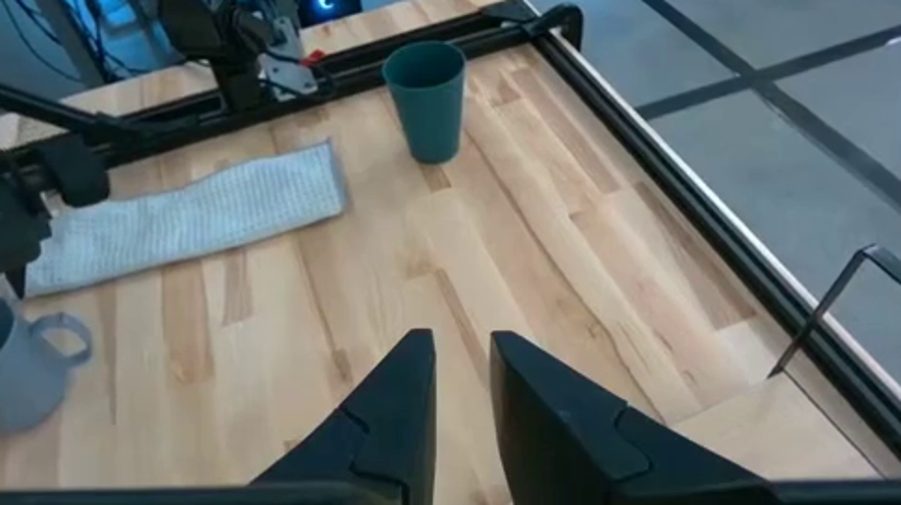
how far apart the handle at (60,320) and the dark green cup at (428,65)
(a) 87 cm
(b) 41 cm
(c) 9 cm
(d) 20 cm
(b)
From this vantage point, how far off is the handle at (60,320)?
(a) 17 cm
(b) 50 cm
(c) 10 cm
(d) 29 cm
(b)
What's the minimum gripper opening that fits around the dark green cup at (428,65)?
(a) 4 cm
(b) 7 cm
(c) 3 cm
(d) 2 cm
(b)
